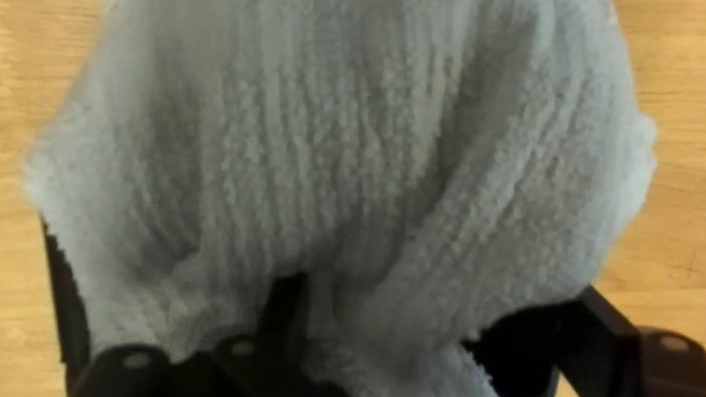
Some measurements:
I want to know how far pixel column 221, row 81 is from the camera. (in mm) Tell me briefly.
Relative to the camera, pixel column 221, row 81 sits at a depth of 136 mm.
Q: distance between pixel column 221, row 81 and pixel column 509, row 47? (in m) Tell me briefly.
The estimated distance from pixel column 509, row 47 to pixel column 221, row 81 is 0.06 m.
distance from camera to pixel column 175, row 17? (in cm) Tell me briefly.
Looking through the camera, pixel column 175, row 17 is about 14 cm away.
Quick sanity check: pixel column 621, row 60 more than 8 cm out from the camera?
yes
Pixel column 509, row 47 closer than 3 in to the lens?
no
